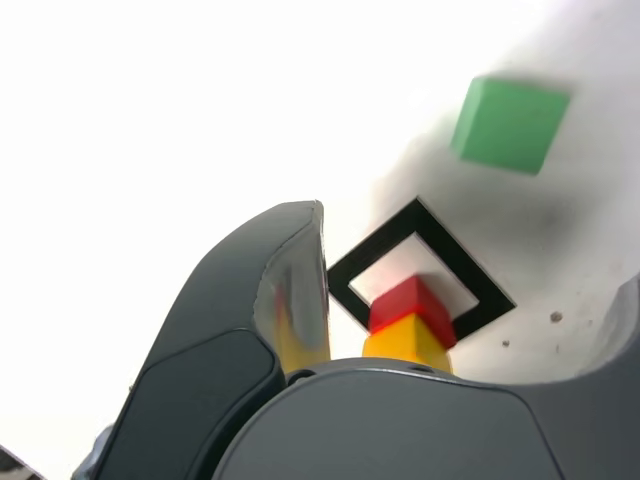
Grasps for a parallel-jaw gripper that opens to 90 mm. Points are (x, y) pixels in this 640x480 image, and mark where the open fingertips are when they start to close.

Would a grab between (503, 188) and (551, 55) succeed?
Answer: Yes

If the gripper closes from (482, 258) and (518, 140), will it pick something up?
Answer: No

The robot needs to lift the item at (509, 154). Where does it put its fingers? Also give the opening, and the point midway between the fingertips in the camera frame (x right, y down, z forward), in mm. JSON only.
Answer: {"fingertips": [[490, 181], [512, 53]], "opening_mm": 68, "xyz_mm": [101, -65, 212]}

